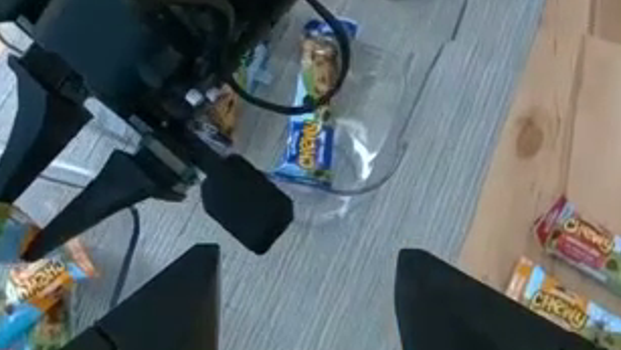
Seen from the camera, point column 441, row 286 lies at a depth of 0.09 m.
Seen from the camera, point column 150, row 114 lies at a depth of 0.28 m.
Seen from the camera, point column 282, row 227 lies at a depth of 0.28 m.
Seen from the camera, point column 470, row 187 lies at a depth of 0.47 m.
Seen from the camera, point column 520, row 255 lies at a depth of 0.45 m.
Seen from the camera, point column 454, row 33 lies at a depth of 0.51 m.
